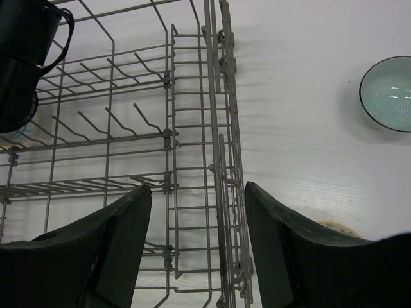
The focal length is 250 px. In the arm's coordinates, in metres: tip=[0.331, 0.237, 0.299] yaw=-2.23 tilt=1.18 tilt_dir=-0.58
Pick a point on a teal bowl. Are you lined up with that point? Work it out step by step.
Teal bowl: at (392, 93)
Spot straight below the gripper: (236, 214)
Gap right in the picture ≈ 0.239 m
Gap up in the picture ≈ 0.171 m
Picture right, in the arm's axes = (cos(yaw), sin(yaw)) = (cos(-2.23), sin(-2.23)) = (-0.612, -0.790)
Picture up, in the arm's axes = (-sin(yaw), cos(yaw)) = (0.790, -0.612)
Move = gap right × picture right + gap up × picture up = 0.239 × (-0.612, -0.790) + 0.171 × (0.790, -0.612) = (-0.011, -0.293) m
Goal = tip + move = (0.331, 0.237) + (-0.011, -0.293) = (0.320, -0.056) m
Length of the move = √((-0.011)² + (-0.293)²) = 0.293 m
Lined up (within 0.02 m)? 0.293 ≥ 0.02, so no
